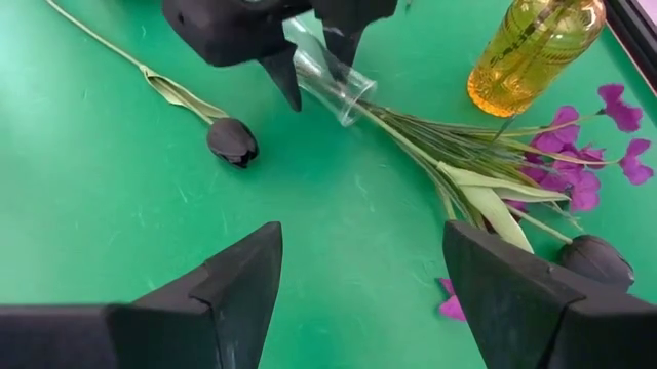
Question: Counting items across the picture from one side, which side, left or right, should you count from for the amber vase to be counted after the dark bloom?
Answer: Left

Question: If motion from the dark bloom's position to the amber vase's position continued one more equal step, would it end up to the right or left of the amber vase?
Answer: Right

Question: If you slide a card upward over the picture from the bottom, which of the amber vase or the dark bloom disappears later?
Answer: The amber vase

